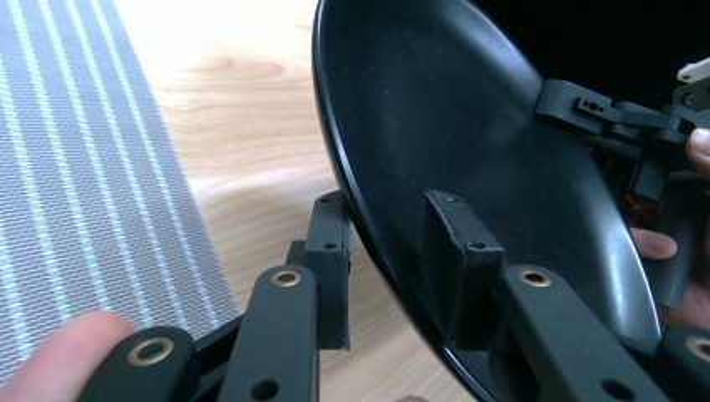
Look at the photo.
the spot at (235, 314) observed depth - 176 mm
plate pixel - (468, 126)
